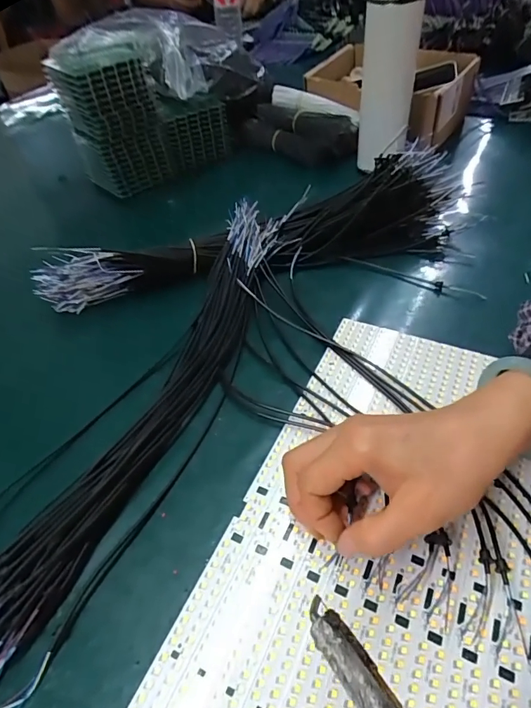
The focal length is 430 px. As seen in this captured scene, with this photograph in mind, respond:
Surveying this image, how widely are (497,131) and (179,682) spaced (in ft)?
2.615

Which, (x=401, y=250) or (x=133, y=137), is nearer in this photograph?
(x=401, y=250)

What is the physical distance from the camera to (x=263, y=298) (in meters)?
0.430

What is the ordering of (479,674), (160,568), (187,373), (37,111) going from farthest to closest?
(37,111), (187,373), (160,568), (479,674)

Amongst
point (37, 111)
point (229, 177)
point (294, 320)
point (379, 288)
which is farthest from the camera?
point (37, 111)

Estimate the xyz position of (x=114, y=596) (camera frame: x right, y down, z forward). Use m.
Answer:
(-0.095, 0.152, 0.271)

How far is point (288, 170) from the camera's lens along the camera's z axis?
0.685 metres

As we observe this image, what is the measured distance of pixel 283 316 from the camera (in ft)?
1.358

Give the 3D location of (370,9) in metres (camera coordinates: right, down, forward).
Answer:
(0.120, -0.395, 0.487)

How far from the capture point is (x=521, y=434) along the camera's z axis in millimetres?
236

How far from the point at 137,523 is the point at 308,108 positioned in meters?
0.667

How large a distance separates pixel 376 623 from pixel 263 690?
7.1 cm

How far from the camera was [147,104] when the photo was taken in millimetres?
605

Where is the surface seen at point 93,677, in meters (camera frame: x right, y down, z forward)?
(-0.096, 0.181, 0.243)

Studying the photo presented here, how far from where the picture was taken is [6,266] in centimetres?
88.3

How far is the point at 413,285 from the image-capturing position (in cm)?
45.1

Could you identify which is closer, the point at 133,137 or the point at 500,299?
the point at 500,299

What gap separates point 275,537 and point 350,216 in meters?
0.348

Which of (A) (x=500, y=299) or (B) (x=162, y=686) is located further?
(A) (x=500, y=299)

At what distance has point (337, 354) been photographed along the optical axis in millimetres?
385

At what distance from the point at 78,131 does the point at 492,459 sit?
68.5cm

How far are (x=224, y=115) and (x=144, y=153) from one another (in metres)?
0.157

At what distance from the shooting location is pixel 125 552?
28.7 cm
